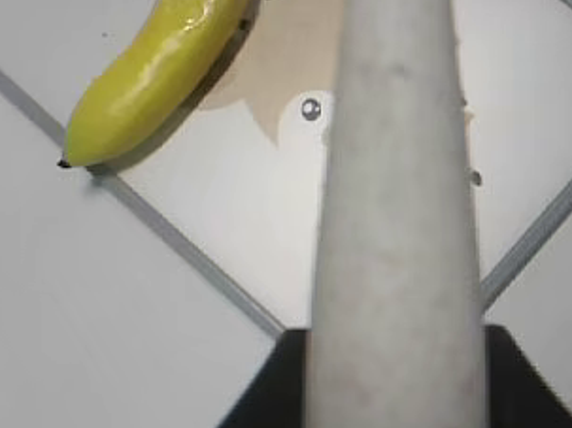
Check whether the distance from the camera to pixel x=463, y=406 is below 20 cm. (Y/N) Y
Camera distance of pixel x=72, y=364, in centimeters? 46.8 cm
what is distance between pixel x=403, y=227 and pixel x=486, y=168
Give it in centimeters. 34.5 cm
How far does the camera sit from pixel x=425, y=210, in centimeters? 10.2 cm
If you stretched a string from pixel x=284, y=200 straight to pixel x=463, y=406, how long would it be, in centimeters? 36.2 cm
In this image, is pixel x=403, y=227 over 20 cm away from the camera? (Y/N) N
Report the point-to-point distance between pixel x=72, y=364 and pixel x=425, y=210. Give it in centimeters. 39.2 cm
